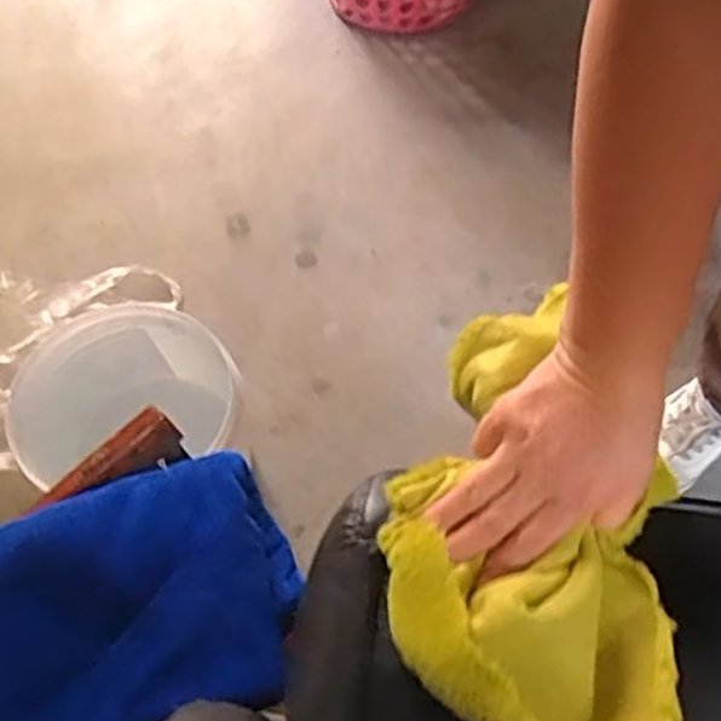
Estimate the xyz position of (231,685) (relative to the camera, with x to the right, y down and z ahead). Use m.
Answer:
(-0.085, 0.217, 0.593)

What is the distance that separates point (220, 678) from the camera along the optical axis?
0.594 metres

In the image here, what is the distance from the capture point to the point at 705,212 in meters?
0.411

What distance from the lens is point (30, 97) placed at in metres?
1.319

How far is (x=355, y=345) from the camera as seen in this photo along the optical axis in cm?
109.3

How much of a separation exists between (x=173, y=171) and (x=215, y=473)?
2.221 feet

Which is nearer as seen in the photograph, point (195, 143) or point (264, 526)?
point (264, 526)

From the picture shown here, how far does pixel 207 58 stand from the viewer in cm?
137.2

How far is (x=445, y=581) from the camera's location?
0.437m

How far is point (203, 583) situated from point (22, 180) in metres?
0.812

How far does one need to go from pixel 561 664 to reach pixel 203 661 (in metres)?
0.275

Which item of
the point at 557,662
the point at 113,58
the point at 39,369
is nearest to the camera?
the point at 557,662

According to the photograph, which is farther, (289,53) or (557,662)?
(289,53)

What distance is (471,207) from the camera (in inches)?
47.10

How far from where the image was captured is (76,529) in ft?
2.047

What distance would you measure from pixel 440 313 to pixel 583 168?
2.287 ft

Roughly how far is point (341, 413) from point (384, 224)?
0.949 ft

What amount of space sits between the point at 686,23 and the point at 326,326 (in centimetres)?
77.0

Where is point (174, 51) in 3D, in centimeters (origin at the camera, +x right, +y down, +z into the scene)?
(-28.1, -47.3, 138.0)

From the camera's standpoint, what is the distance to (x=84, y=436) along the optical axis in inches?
38.51

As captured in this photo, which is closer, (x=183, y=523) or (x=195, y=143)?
(x=183, y=523)

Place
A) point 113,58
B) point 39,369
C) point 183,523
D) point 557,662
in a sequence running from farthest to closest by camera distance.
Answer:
point 113,58, point 39,369, point 183,523, point 557,662

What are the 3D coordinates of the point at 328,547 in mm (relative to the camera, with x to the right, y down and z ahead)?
(-17, 108, 511)
